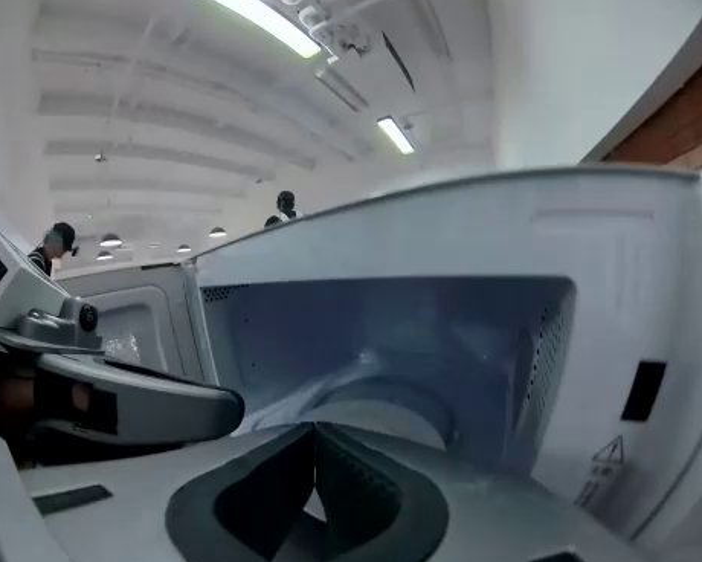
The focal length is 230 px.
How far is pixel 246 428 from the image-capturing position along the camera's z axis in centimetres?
22.7

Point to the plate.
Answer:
(399,414)

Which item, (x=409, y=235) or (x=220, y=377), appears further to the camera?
(x=220, y=377)

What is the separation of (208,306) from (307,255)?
0.177 m

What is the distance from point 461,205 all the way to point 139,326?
283 mm

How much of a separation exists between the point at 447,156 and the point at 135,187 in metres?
6.468

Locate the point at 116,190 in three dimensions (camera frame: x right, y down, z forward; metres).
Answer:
(-4.852, -2.168, 3.344)

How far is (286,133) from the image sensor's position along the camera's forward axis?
3903mm

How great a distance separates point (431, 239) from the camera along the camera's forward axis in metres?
0.085

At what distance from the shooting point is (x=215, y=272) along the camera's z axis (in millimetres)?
189

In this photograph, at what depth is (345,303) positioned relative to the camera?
0.419 m

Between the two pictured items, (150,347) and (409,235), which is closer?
(409,235)

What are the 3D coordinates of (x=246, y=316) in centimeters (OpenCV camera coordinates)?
(-13.2, 4.4, 27.0)

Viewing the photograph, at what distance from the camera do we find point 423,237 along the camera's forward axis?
87mm

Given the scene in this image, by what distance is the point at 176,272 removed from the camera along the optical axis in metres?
0.205

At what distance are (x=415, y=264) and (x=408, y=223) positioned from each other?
0.016 m

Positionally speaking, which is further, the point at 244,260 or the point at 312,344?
the point at 312,344

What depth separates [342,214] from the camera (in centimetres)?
10.5
